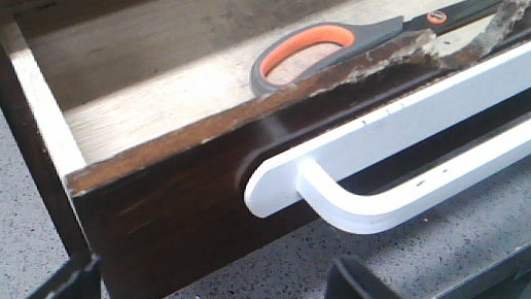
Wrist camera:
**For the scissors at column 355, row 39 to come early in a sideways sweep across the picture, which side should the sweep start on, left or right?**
right

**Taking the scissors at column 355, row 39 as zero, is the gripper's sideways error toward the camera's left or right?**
left

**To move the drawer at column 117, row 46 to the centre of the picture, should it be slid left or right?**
right

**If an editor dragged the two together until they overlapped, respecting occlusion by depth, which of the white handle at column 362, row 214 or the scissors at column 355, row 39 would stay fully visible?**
the white handle

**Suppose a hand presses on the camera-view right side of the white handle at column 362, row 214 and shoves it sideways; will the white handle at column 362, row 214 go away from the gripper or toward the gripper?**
toward the gripper

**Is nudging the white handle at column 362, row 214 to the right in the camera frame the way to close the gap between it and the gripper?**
no

